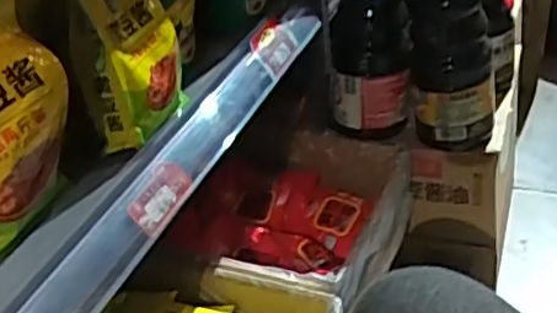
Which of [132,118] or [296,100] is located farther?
[296,100]

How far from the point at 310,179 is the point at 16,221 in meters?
0.566

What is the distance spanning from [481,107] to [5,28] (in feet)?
2.061

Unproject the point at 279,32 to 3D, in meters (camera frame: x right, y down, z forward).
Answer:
(0.001, -0.141, 0.862)

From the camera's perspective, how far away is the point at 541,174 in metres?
1.357

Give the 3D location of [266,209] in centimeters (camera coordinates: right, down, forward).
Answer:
(-1.7, 7.4, 103.4)

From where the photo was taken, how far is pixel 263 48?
822mm

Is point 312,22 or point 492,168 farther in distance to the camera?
point 492,168

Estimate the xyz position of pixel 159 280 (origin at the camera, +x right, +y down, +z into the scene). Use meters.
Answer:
(-0.134, 0.140, 0.826)

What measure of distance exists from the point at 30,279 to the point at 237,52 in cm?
36.5

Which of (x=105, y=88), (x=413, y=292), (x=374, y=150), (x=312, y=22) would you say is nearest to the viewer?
(x=413, y=292)

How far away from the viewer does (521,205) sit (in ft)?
4.221

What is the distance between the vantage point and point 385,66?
969 millimetres

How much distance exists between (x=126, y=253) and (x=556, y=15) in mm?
1342

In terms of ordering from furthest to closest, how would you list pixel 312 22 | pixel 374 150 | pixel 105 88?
pixel 374 150
pixel 312 22
pixel 105 88

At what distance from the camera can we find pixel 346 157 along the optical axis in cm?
101.3

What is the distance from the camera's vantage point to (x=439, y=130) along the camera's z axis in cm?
97.9

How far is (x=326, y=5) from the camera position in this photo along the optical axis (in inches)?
37.88

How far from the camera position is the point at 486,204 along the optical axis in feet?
3.441

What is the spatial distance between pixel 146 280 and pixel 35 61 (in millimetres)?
362

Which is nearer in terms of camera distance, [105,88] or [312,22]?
[105,88]

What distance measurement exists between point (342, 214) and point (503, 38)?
0.329m

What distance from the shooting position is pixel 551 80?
171.8 cm
